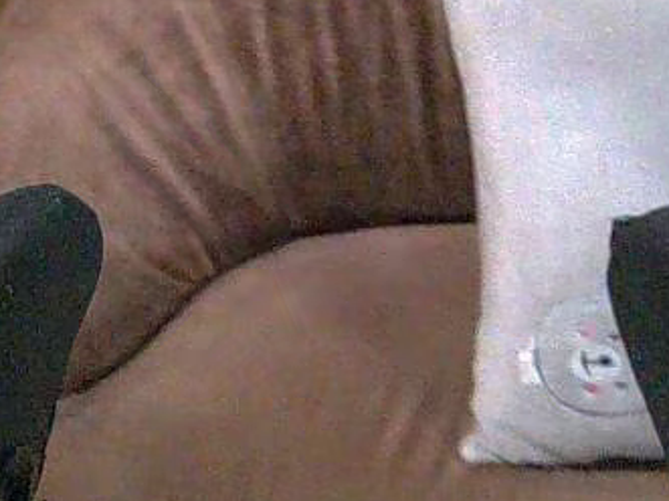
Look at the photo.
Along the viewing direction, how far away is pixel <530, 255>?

53.4 cm.

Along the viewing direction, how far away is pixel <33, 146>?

61.2 cm.

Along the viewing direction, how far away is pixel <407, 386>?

62.4 cm.

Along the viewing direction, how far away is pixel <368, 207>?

77.3 cm.

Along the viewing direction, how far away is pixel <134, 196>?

67.9 cm.

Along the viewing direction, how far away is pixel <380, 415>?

60.5 cm.

